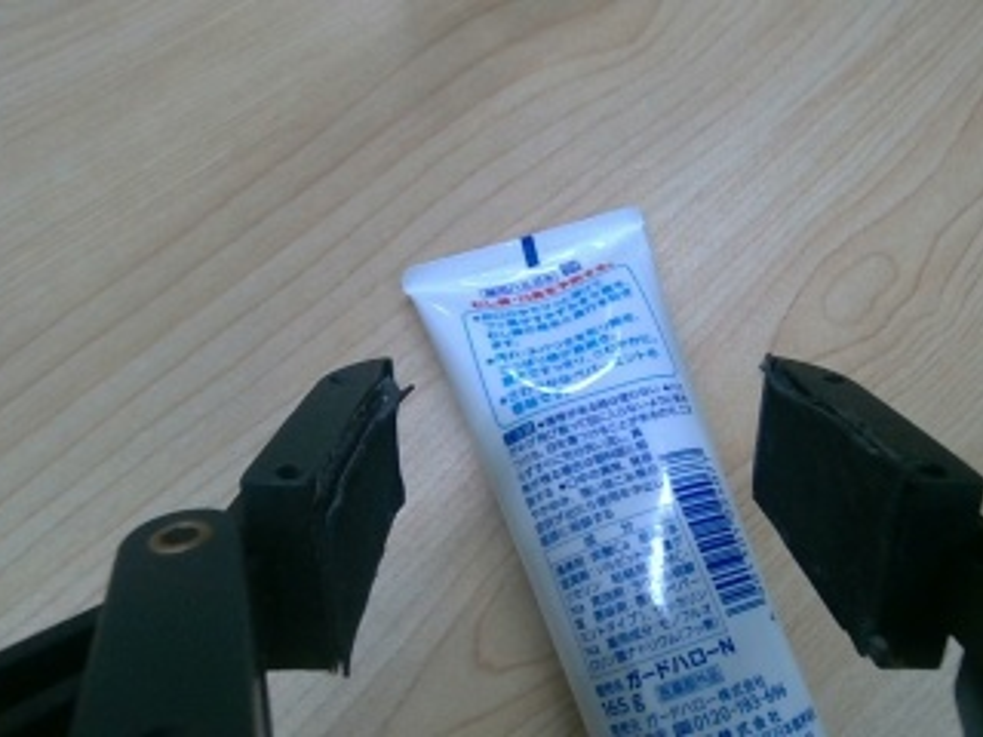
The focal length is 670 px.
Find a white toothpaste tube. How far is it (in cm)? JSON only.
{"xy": [539, 305], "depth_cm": 15.9}
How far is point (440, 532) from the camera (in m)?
0.15
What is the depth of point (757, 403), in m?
0.16
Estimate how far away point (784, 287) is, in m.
0.17
